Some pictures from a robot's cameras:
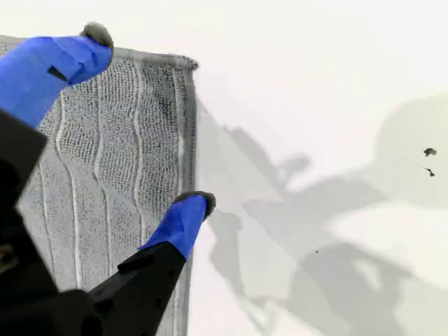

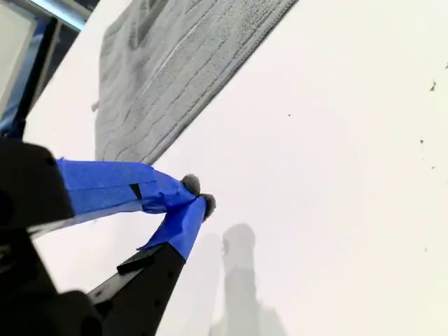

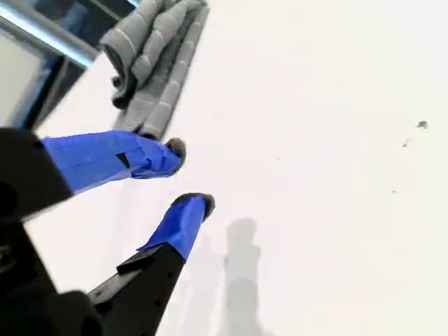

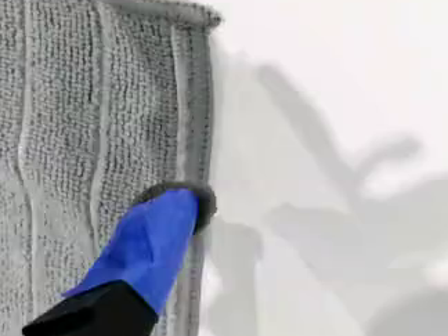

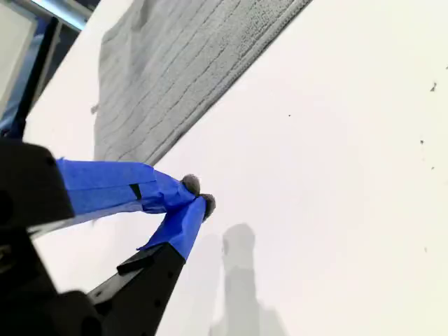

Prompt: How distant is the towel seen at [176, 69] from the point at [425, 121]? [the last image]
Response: Approximately 0.200 meters.

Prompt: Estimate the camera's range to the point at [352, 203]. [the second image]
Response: 0.119 meters from the camera.

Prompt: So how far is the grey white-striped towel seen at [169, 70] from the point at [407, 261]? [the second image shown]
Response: My estimate is 0.231 meters.

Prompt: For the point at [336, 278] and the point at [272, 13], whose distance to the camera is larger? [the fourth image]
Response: The point at [336, 278], I'd say.

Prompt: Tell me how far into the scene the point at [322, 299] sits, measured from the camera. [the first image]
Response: Looks like 0.174 meters.

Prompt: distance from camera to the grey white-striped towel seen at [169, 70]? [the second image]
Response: It's about 0.272 meters away.

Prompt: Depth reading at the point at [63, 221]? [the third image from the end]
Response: Somewhere near 0.348 meters.

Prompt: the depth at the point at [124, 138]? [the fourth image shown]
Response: It's about 0.163 meters away.

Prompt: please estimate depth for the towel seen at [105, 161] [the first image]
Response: Roughly 0.180 meters.

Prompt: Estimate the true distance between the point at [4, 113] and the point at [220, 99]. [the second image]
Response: That's roughly 1.122 meters.

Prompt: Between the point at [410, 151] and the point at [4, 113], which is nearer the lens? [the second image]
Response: Looks like the point at [410, 151].

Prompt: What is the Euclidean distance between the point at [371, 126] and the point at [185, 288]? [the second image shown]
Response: Just about 0.126 meters.

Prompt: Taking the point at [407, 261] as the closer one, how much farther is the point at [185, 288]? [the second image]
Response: Roughly 0.075 meters farther from the camera.

